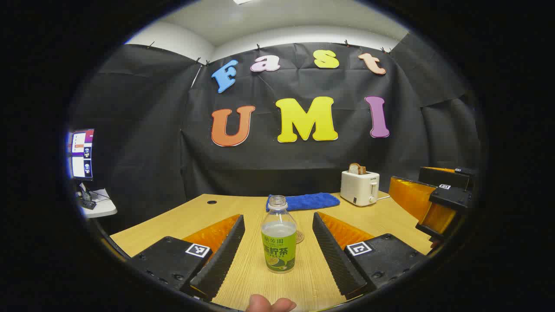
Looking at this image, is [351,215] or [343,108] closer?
[351,215]

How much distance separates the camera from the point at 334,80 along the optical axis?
68.3cm

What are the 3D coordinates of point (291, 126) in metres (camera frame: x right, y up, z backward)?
(0.074, 0.192, -0.700)

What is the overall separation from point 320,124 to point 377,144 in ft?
1.187

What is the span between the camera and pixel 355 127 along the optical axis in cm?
65.1

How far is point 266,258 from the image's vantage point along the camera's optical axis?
173 millimetres

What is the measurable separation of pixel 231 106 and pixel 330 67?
0.720 meters

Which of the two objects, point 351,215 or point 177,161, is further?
point 177,161

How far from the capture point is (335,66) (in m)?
0.678

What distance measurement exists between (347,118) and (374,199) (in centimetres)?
49.4

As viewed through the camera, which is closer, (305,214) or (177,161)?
(305,214)

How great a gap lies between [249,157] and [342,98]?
0.654 m

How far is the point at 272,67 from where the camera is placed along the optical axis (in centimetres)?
76.1

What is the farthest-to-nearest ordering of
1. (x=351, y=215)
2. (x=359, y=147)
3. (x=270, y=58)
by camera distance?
(x=270, y=58), (x=359, y=147), (x=351, y=215)

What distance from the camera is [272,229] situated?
16.1 centimetres

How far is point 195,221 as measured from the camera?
1.238ft

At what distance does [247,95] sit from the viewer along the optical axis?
782mm

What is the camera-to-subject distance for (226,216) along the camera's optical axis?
45.0cm

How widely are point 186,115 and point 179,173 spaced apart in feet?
1.513

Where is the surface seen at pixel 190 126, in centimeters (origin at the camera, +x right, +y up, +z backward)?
(-57.8, 24.5, -77.0)

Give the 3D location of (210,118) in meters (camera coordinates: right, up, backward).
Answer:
(-0.438, 0.308, -0.804)

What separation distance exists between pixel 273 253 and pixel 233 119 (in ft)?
2.575

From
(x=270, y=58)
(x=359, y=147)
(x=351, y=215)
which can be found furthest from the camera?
(x=270, y=58)
